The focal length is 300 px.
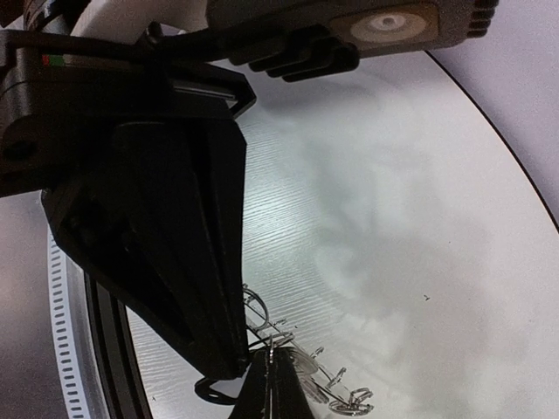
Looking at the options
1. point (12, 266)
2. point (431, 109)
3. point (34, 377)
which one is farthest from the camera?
point (431, 109)

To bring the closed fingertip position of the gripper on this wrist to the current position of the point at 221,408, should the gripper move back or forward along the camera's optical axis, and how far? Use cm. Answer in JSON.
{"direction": "forward", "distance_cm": 19.2}

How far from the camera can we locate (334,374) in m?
0.302

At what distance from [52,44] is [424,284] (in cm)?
41.2

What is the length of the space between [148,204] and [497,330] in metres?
0.454

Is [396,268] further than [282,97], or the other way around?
[282,97]

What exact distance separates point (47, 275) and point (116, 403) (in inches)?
8.44

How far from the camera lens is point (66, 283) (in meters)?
0.350

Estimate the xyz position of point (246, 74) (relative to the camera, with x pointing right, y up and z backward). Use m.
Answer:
(-0.047, 0.257, -0.532)

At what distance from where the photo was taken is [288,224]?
0.389 metres

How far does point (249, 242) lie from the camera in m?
0.379

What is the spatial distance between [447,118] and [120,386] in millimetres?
678

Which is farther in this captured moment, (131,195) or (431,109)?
(431,109)

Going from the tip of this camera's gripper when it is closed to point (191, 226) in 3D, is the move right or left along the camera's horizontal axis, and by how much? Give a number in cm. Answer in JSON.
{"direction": "left", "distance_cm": 2.1}

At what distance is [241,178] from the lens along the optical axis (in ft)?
0.307

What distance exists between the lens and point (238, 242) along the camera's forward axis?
0.089m

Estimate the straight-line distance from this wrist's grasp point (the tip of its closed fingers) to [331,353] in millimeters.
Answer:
257

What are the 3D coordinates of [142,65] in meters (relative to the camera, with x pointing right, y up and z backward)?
(-0.035, 0.039, -0.070)

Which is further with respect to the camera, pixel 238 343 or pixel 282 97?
pixel 282 97

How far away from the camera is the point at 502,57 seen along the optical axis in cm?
42.0

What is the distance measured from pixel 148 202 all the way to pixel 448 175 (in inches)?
18.98

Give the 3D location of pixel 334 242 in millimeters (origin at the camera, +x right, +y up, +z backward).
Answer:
(81, -42, -377)

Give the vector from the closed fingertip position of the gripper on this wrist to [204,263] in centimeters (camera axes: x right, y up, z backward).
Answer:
(-1.8, 3.8, 1.7)

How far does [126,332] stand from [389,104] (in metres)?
0.553

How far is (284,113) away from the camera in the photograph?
0.481 meters

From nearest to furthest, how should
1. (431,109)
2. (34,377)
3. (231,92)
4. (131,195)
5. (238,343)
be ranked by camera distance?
1. (131,195)
2. (238,343)
3. (231,92)
4. (34,377)
5. (431,109)

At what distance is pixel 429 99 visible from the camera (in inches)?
19.91
